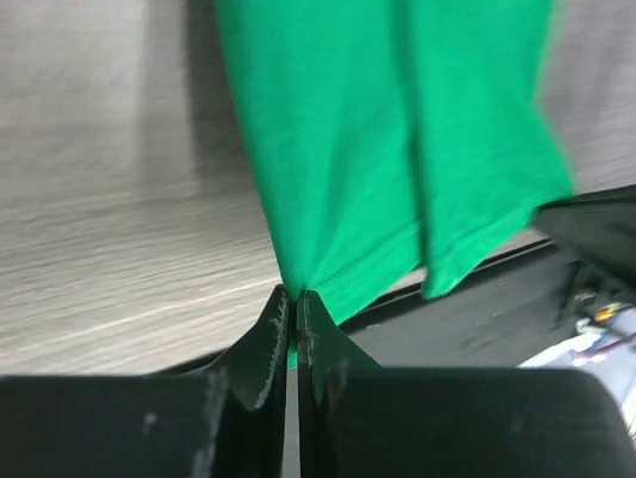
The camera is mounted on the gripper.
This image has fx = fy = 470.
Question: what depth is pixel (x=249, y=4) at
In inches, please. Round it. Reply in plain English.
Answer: Pixel (x=249, y=4) has a depth from the camera of 6 inches.

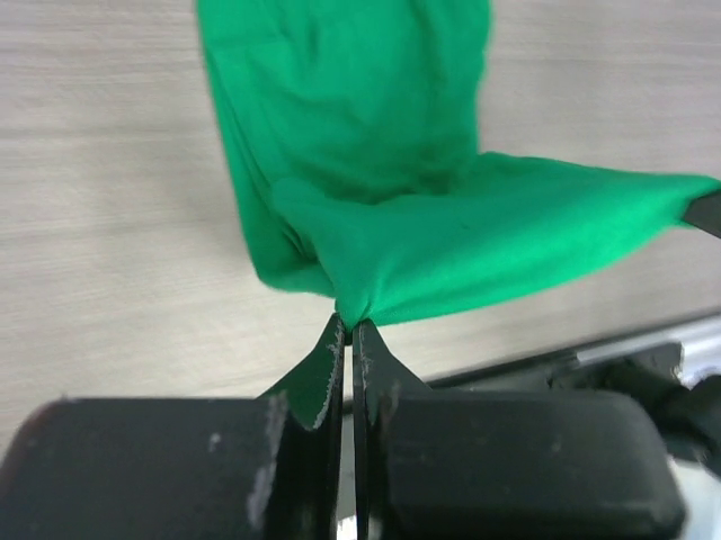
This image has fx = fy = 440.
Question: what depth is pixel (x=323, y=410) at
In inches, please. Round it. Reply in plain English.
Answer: Pixel (x=323, y=410) has a depth from the camera of 3 inches.

